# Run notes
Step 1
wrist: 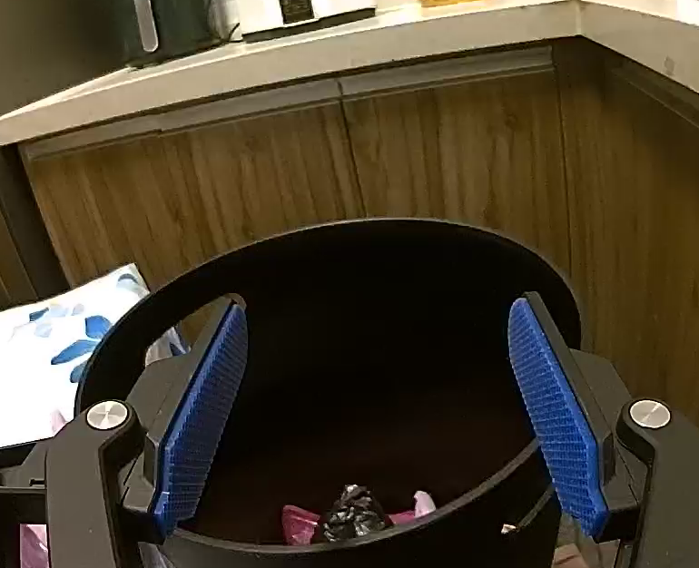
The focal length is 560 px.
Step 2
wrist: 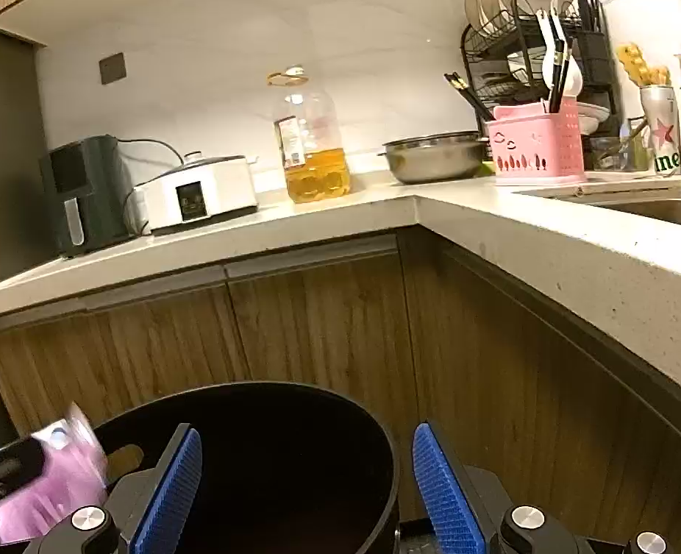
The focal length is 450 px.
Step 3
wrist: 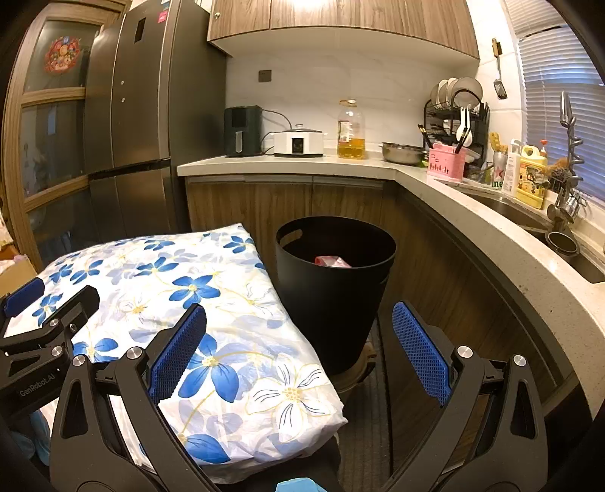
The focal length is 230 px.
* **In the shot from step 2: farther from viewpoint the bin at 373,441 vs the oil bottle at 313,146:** The oil bottle
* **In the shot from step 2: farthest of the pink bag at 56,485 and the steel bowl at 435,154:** The steel bowl
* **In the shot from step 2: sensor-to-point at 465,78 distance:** 47.3 inches
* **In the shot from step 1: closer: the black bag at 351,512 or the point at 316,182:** The black bag at 351,512
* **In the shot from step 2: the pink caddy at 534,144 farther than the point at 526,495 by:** 7.5 inches
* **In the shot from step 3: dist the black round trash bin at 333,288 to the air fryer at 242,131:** 43.9 inches
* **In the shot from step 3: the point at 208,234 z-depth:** 25.8 inches
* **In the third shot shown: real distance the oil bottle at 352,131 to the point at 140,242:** 42.9 inches
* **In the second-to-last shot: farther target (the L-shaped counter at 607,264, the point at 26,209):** The point at 26,209
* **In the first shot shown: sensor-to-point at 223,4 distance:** 44.1 inches
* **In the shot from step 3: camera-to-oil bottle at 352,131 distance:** 43.4 inches
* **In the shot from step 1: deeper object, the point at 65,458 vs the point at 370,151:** The point at 370,151
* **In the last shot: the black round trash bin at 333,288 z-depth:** 13.0 inches
